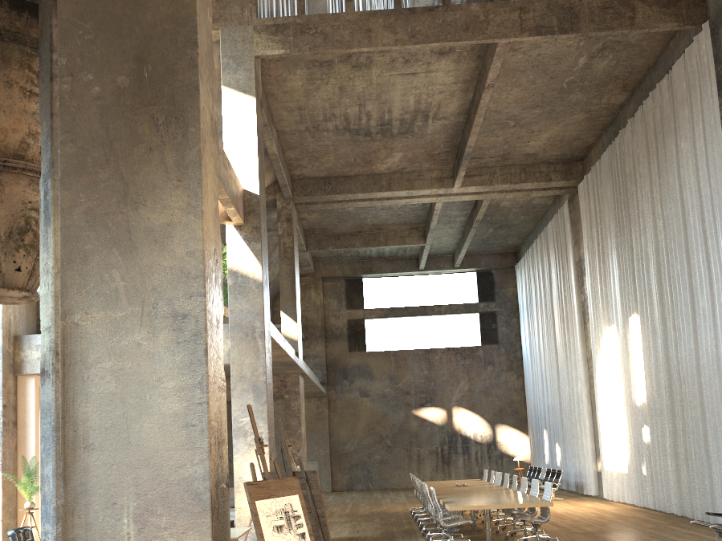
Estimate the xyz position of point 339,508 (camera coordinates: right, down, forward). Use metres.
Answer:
(-0.62, 6.86, 19.69)

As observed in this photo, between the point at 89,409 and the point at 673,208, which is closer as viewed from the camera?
the point at 89,409

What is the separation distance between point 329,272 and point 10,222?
2167cm

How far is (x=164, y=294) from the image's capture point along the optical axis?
5194mm

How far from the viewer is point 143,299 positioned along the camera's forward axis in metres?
5.18

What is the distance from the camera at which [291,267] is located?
782 inches

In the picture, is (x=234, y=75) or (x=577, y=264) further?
(x=577, y=264)

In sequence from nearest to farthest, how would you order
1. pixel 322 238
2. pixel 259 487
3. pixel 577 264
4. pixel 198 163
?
pixel 259 487, pixel 198 163, pixel 577 264, pixel 322 238

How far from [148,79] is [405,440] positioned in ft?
78.6

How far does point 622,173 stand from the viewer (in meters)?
17.0

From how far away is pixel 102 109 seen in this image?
555 cm

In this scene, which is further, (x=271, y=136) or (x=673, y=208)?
(x=271, y=136)

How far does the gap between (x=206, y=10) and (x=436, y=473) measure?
24083mm

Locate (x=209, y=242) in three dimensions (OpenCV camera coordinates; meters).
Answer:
(-1.16, -0.21, 5.45)

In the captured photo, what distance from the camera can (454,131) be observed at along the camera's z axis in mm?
18124

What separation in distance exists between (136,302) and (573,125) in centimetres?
1520

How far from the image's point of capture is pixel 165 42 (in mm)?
5675

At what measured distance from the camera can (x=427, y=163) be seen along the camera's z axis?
1996 centimetres

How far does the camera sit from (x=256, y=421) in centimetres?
1168

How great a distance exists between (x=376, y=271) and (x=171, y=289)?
79.1ft

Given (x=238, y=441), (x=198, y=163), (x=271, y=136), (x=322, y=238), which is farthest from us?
(x=322, y=238)

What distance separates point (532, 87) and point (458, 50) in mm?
2443

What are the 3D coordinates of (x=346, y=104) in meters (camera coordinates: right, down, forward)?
(-0.33, -3.65, 16.49)
